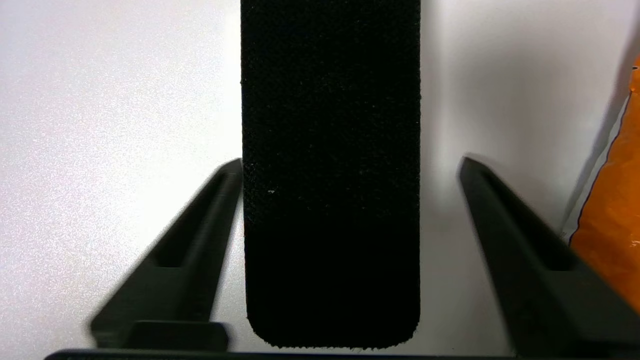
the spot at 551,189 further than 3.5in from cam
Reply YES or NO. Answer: YES
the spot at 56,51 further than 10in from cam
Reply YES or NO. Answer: NO
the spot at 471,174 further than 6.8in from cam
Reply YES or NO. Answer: NO
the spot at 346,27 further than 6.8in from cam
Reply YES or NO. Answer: NO
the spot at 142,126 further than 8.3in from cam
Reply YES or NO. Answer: NO
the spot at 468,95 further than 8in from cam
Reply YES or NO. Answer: NO
